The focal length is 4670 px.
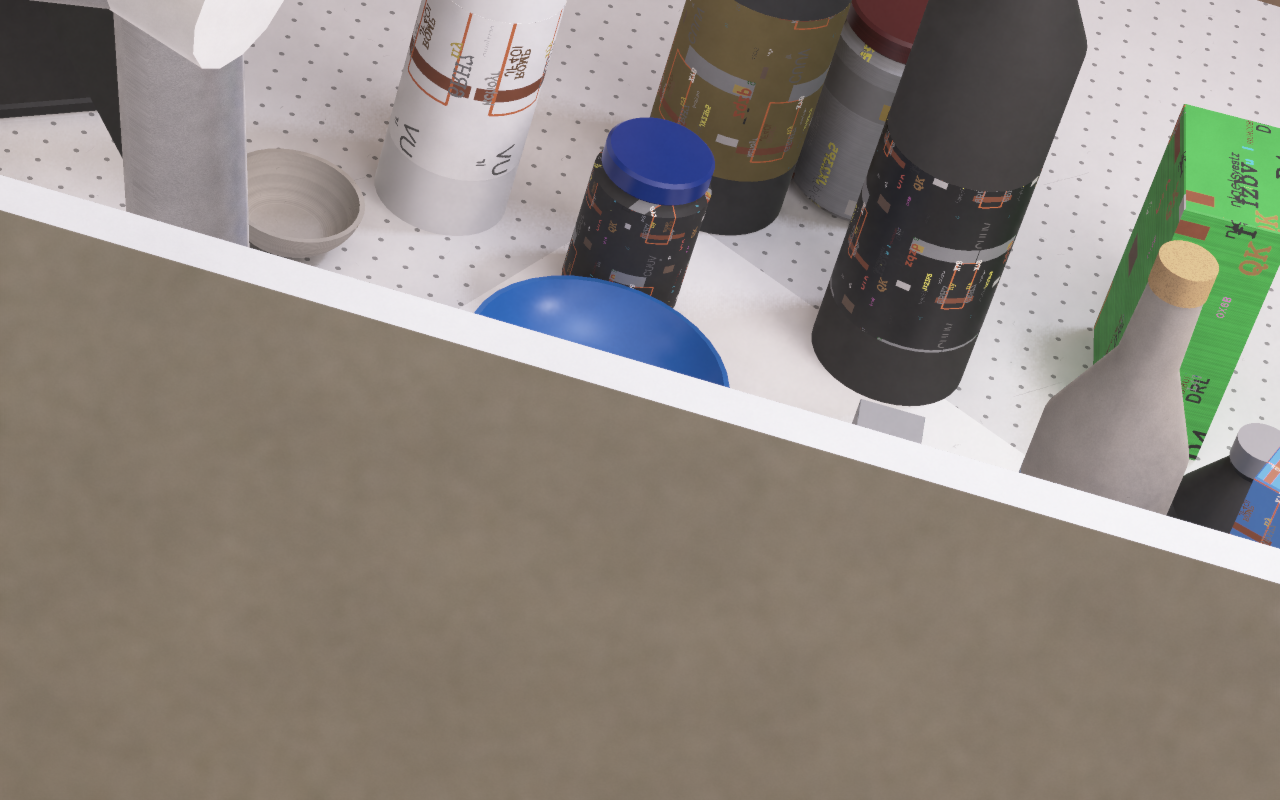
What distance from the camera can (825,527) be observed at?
5.809 ft

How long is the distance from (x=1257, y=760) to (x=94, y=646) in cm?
46.2

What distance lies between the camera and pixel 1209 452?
8.595ft

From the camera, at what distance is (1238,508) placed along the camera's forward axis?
93.47 inches

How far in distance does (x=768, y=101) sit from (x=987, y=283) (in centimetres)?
16.6

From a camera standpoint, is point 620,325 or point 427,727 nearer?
point 427,727

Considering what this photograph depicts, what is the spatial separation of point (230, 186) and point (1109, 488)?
0.458 m

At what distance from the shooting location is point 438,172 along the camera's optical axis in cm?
257.1

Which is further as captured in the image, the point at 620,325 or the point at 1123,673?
the point at 620,325

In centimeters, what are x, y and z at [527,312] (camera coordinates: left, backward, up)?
(6.1, -253.4, 4.7)

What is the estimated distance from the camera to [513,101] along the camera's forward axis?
254.6cm

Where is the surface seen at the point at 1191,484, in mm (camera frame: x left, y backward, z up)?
(-283, -2394, -43)

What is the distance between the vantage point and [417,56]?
8.349 feet

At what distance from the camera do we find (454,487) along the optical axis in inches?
70.31

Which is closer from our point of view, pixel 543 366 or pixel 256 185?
pixel 543 366

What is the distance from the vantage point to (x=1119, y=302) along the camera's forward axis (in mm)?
2620

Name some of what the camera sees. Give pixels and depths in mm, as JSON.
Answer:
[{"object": "bowl", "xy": [300, 203], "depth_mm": 2579}, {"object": "jar", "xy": [643, 208], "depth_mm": 2520}]

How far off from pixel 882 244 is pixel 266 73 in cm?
38.7
